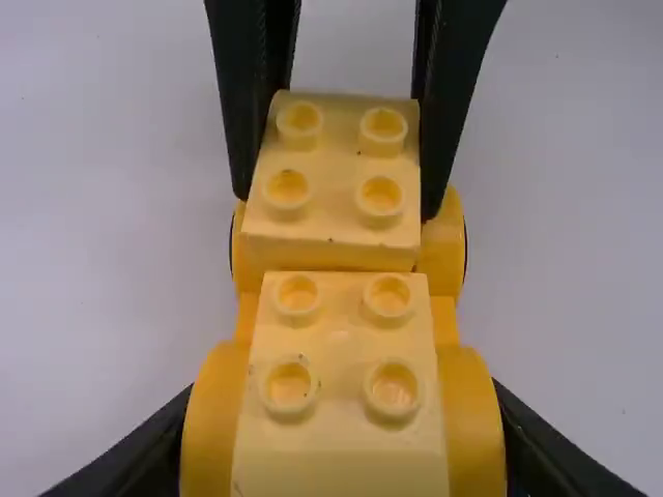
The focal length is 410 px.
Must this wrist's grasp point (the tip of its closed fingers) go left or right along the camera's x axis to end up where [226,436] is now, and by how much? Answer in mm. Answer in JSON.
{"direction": "left", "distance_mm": 18}

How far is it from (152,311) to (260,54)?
8.0 centimetres

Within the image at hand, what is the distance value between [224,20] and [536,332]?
0.107 meters

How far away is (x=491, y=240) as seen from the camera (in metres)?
0.132

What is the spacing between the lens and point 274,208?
0.073 meters

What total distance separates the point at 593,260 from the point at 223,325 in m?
0.115

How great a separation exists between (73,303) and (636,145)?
8.24 inches

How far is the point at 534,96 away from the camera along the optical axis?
0.179 metres

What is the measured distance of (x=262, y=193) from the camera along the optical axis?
0.245 ft

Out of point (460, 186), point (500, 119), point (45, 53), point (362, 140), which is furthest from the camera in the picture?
point (45, 53)

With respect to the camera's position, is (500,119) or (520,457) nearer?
(520,457)

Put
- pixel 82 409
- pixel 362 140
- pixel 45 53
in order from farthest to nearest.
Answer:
pixel 45 53
pixel 82 409
pixel 362 140

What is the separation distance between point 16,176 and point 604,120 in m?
0.236

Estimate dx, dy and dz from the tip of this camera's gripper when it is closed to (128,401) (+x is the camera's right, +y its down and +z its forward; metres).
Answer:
(-0.055, 0.004, 0.008)

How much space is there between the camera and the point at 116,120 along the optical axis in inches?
6.73

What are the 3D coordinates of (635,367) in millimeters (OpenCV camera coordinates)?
(79, 31, 107)

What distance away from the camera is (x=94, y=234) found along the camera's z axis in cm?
13.5

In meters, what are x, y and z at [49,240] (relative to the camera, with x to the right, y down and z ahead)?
(-0.097, -0.004, 0.133)

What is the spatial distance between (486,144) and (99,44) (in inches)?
7.93

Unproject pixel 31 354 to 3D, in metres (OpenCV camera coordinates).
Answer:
(-0.085, 0.028, 0.110)

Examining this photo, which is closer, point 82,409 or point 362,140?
point 362,140

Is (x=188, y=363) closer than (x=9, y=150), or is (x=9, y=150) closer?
(x=188, y=363)

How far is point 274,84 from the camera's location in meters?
0.092

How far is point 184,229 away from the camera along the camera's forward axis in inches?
5.33

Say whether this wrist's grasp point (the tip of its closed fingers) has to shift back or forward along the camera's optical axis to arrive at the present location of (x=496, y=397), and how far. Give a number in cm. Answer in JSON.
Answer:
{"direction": "back", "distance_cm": 2.1}

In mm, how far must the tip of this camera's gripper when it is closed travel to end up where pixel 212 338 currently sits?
42

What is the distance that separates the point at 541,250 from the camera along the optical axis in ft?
0.425
